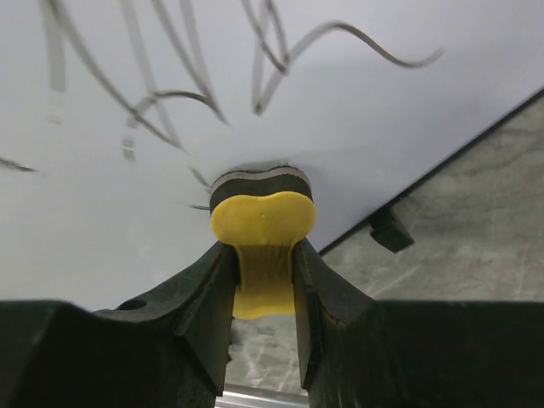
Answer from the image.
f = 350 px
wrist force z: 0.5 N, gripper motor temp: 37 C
Query: Is the yellow bone-shaped eraser at (262, 222) less than 20 cm from the camera? (yes/no)
Result: yes
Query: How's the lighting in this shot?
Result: It's fairly dim, with the gripper fingers mostly in dark shadow.
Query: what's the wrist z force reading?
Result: 0.5 N
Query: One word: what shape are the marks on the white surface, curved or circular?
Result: Curved
Query: Next: the point at (69, 89) or the point at (392, 79), which is closer to the camera? Answer in a sentence.
Result: The point at (69, 89) is closest.
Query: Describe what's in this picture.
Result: A dark gripper holds a yellow and black eraser against a whiteboard with grey and black pen strokes, with a grey marbled surface beyond the board's edge.
